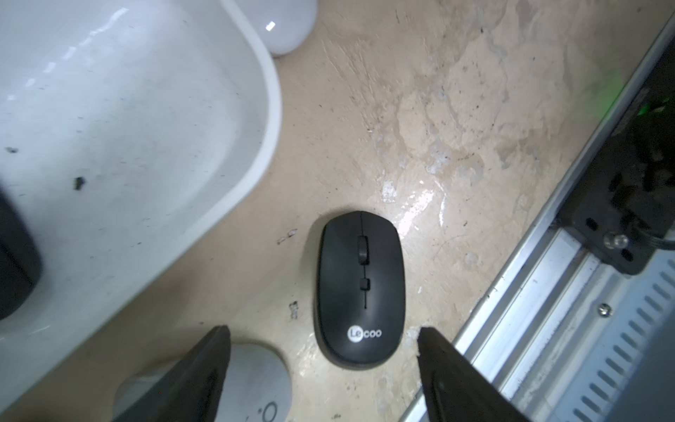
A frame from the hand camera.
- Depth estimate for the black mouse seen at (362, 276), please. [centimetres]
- 13.9 centimetres from the camera.
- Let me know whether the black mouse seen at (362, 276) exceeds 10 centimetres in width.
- no
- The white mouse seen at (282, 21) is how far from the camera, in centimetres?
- The white mouse seen at (282, 21) sits about 12.8 centimetres away.
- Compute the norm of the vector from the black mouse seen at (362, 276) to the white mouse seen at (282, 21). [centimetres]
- It comes to 14.0 centimetres.
